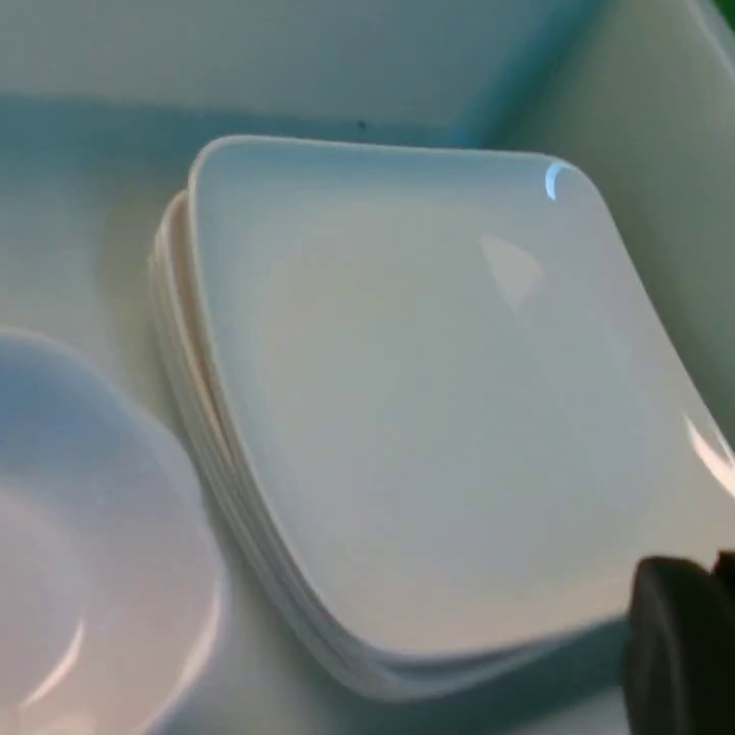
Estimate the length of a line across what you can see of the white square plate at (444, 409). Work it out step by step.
Actual size ~ 22.4 cm
Opposite edges: (301, 140), (562, 640)
Size in pixels = sqrt((562 - 301)**2 + (640 - 140)**2) = 564 px
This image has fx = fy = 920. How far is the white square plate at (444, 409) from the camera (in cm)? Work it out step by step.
Distance = focal length * actual size / size in pixels = 920 * 22.4 / 564 = 36.5 cm
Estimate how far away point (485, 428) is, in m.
0.38
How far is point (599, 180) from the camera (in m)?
0.49
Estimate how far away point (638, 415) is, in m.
0.42
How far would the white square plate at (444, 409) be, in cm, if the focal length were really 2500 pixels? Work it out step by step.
Distance = focal length * actual size / size in pixels = 2500 * 22.4 / 564 = 99.3 cm
